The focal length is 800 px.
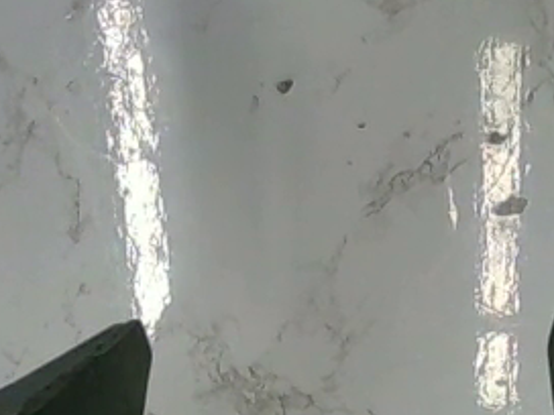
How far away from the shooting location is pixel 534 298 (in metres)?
0.275

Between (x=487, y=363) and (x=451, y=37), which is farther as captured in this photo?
(x=487, y=363)

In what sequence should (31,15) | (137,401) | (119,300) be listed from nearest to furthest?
(137,401), (31,15), (119,300)

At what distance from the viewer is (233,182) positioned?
0.862 feet

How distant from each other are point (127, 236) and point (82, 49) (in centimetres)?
6.1

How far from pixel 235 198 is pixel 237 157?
0.014 m

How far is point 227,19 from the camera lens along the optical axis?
25.0 cm

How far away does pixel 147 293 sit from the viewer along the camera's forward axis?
10.72 inches

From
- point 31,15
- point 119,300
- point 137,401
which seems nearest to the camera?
point 137,401

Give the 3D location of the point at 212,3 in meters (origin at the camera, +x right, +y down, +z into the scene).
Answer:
(-0.019, -0.062, 0.248)

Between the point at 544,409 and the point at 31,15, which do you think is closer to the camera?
the point at 31,15

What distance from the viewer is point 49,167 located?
0.261 meters

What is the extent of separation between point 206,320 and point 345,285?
49 mm

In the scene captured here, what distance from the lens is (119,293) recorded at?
0.272 meters

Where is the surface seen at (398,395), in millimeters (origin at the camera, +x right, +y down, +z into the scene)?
(44, 68, 284)

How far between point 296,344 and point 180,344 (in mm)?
40

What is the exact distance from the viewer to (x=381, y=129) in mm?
259

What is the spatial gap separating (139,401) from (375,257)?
0.456 ft

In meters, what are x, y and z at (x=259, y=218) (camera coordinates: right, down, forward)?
(-0.005, 0.004, 0.266)

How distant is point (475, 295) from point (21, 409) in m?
0.202

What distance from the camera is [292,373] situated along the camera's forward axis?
281 millimetres

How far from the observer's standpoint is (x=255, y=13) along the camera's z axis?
9.81 inches

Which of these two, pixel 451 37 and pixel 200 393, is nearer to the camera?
pixel 451 37
